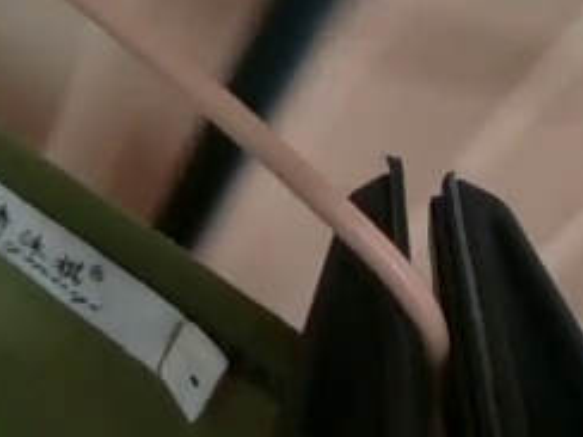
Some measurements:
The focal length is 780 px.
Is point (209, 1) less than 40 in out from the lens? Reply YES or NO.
YES.

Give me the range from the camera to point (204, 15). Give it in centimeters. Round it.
Maybe 52 cm.

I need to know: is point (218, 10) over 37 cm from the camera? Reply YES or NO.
YES.

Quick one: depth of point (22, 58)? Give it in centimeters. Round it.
Roughly 50 cm.

